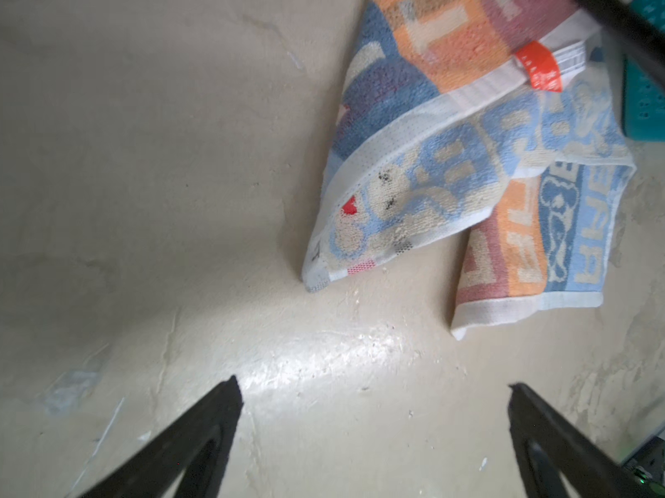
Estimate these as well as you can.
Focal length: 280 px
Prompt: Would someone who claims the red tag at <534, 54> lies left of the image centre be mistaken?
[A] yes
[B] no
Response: [A]

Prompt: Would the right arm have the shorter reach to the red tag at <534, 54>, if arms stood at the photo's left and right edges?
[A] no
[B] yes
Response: [B]

